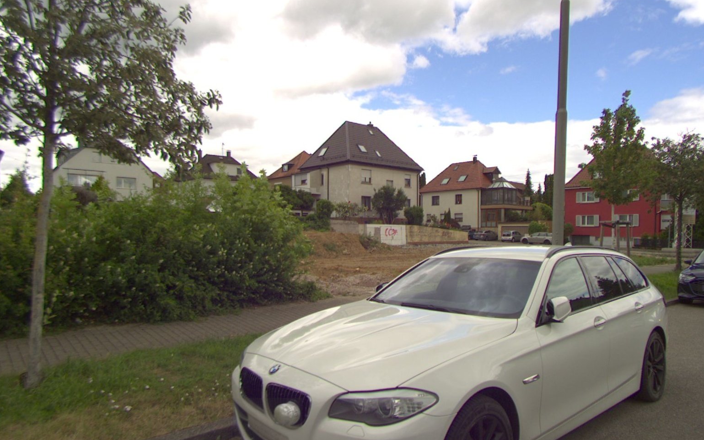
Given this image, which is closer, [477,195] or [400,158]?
[400,158]

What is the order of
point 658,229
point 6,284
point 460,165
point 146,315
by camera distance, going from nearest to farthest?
point 6,284
point 146,315
point 658,229
point 460,165

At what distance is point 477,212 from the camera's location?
227ft

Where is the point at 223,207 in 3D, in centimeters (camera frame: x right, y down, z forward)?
(-237, -21, 842)

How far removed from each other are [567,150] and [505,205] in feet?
186

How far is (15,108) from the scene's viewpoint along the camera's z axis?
399 centimetres

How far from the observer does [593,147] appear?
12254 mm

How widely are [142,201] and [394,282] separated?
5.59 m

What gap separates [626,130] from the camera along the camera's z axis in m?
12.3

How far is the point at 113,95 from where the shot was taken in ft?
12.0

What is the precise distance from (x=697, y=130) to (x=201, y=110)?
18713 millimetres

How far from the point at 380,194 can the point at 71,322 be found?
134ft

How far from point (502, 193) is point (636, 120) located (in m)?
60.0

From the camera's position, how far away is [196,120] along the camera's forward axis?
12.7ft

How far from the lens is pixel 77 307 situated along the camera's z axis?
6.41m

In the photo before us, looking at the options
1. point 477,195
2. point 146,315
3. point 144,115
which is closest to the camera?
point 144,115

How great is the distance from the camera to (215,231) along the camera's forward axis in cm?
790

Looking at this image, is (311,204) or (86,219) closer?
(86,219)

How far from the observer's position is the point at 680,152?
17408 mm

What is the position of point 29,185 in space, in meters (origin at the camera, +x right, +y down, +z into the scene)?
(-4.58, -0.47, 6.45)

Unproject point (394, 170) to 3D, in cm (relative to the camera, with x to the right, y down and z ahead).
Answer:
(478, -538, 5162)

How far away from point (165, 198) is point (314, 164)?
44236 mm

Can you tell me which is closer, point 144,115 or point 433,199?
point 144,115
